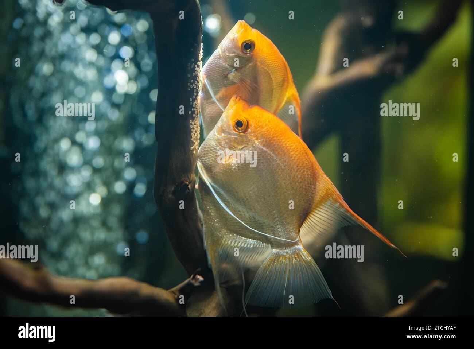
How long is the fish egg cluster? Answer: 5.7 cm
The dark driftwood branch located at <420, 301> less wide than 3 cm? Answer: Yes
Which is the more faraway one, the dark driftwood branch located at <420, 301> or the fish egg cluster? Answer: The dark driftwood branch
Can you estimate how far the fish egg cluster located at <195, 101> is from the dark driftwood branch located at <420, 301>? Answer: 19.9 cm
